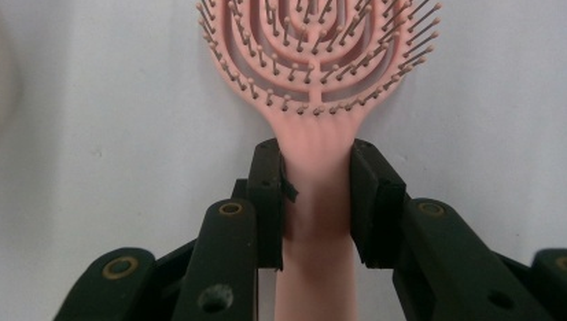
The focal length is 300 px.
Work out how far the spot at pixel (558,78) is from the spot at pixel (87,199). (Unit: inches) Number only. 7.1
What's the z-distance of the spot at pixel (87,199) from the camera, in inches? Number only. 4.5
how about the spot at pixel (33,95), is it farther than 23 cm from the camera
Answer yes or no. no
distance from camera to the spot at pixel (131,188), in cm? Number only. 11.3
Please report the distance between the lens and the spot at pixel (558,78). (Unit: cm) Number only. 10.8
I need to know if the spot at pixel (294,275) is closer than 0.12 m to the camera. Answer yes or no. yes
